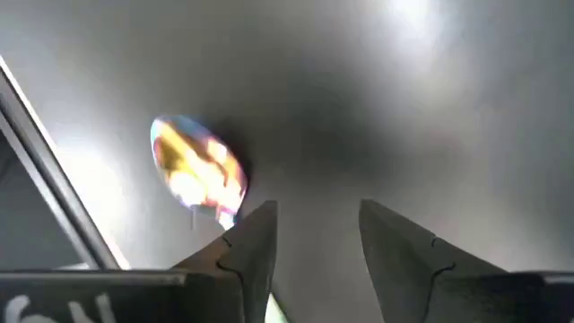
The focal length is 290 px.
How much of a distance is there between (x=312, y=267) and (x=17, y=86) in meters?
0.200

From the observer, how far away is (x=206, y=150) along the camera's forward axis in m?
0.137

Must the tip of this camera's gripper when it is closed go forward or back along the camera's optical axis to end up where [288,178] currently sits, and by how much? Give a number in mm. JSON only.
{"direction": "forward", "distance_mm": 42}

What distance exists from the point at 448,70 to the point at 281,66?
7.5cm

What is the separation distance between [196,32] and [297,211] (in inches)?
4.06

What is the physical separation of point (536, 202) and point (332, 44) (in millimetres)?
118

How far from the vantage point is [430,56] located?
127mm

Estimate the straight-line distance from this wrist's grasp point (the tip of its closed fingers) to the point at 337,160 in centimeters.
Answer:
4.2

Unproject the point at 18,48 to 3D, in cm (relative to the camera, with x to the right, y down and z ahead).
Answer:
(-15.3, -6.3, 16.2)

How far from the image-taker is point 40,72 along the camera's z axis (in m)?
0.163

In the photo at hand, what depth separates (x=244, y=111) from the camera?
14.7cm

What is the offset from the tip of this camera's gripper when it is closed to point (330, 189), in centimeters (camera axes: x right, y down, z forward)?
(0.9, -0.4, 3.9)

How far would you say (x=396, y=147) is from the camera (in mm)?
138

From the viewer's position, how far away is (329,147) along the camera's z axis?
0.472 feet

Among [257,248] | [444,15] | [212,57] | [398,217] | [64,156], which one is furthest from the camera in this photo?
[64,156]

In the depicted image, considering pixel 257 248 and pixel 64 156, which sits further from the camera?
pixel 64 156

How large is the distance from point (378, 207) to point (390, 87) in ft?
0.208

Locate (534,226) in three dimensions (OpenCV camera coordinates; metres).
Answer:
(0.114, 0.030, 0.134)

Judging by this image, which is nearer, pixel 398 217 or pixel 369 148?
pixel 398 217

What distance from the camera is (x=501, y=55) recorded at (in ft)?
0.399

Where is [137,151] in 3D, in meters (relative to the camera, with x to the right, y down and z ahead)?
(-0.087, -0.006, 0.164)

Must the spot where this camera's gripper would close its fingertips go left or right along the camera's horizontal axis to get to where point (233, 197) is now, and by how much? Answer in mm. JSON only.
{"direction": "left", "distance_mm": 40}

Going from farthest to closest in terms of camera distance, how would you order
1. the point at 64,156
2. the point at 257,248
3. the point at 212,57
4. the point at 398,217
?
the point at 64,156
the point at 212,57
the point at 398,217
the point at 257,248

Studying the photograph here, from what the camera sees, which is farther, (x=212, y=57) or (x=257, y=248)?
(x=212, y=57)

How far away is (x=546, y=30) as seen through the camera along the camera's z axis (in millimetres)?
117

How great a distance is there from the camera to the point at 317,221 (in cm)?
15.3

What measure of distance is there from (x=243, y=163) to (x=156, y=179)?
0.054 m
